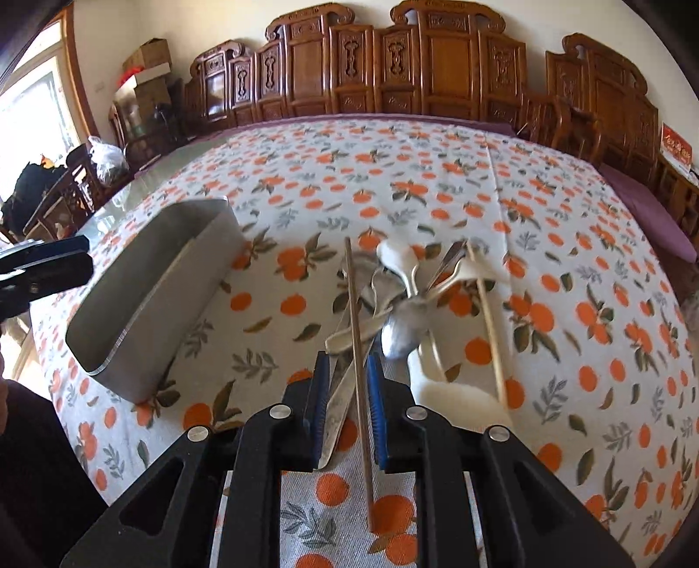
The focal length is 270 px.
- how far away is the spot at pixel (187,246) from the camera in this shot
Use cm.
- 27.8 centimeters
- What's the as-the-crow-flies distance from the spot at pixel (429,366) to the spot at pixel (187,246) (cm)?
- 29.1 centimeters
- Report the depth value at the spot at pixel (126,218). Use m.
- 0.418 meters
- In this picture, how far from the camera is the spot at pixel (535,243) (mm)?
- 225 millimeters
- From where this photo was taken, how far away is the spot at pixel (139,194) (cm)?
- 51.0 centimeters
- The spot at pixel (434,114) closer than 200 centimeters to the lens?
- yes
